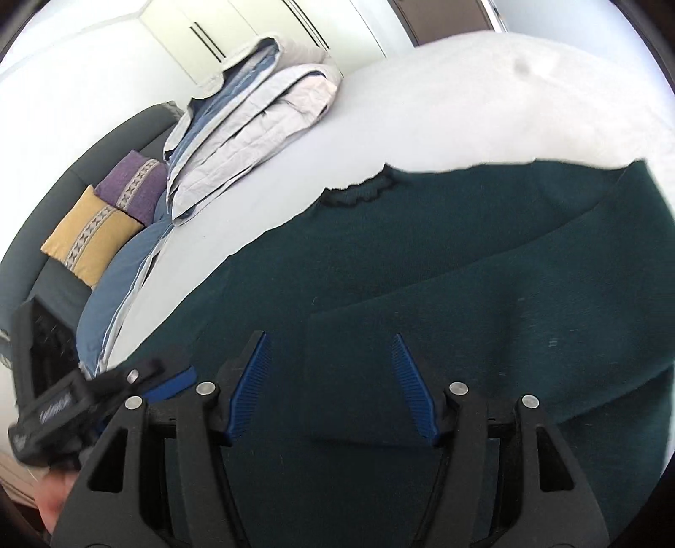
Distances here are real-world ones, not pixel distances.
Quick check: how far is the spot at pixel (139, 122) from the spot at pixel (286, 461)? 198cm
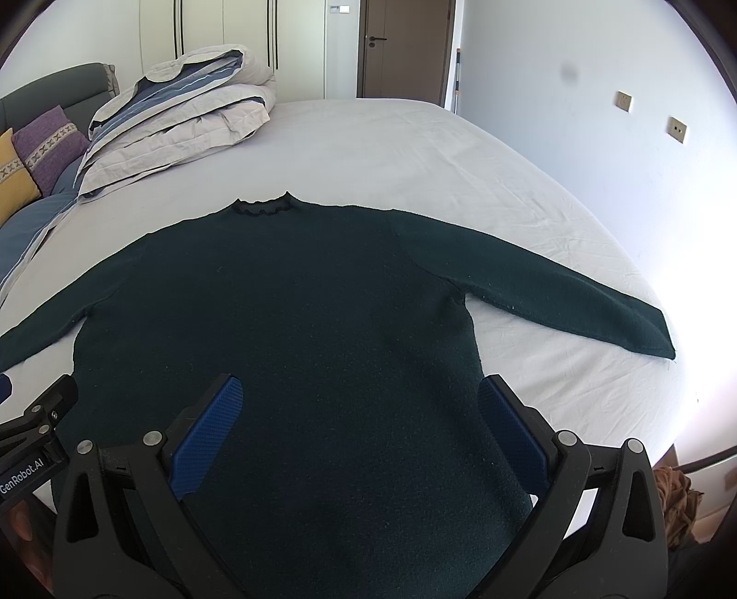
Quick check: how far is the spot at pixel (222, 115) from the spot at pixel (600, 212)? 196cm
